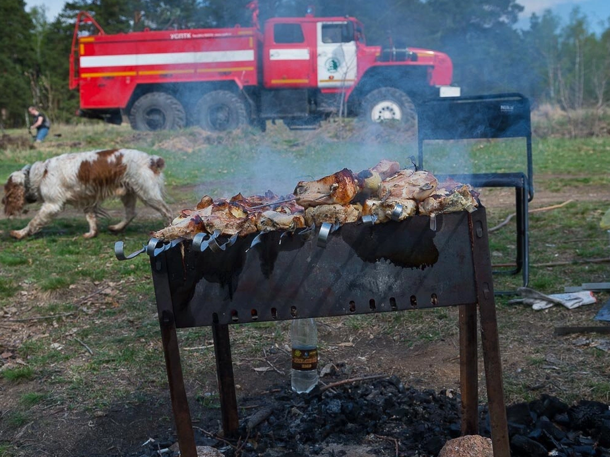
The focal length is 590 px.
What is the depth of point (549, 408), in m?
2.467
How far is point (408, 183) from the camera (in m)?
2.000
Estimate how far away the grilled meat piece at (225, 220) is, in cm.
193.5
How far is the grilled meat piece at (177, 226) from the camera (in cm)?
188.5
